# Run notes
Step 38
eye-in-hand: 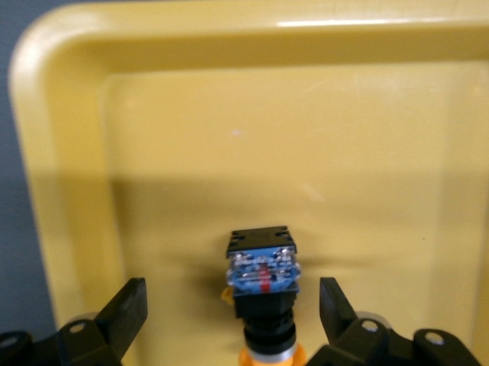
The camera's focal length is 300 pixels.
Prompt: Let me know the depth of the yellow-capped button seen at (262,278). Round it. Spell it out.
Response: fifteen centimetres

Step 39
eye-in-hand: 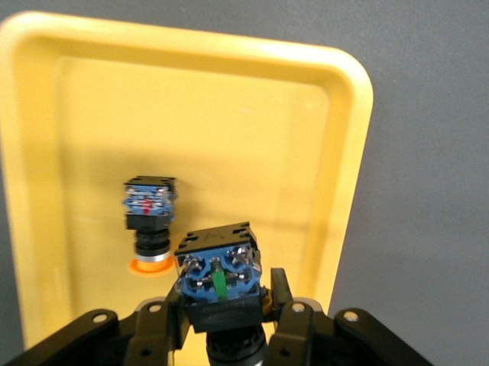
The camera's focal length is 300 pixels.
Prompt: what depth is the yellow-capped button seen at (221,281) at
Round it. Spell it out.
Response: thirteen centimetres

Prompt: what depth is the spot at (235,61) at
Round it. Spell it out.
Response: twenty-one centimetres

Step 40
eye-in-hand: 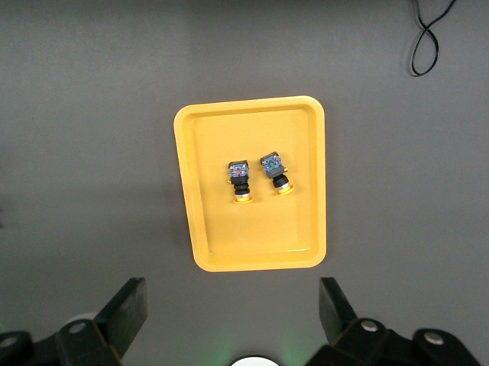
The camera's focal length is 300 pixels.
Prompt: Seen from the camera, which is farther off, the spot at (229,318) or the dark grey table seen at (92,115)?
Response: the spot at (229,318)

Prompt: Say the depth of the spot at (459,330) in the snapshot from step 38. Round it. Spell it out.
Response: nineteen centimetres

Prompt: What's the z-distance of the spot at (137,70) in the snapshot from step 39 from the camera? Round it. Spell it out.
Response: twenty-three centimetres

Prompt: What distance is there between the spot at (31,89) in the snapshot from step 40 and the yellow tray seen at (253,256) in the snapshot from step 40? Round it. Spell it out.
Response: fifty-four centimetres

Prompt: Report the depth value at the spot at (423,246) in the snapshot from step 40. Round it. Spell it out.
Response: sixty centimetres

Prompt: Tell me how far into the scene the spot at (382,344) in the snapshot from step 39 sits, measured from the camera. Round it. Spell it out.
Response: nine centimetres

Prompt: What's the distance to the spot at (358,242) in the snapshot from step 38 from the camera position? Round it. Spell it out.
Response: seventeen centimetres

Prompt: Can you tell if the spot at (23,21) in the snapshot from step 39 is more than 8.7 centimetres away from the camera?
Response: yes

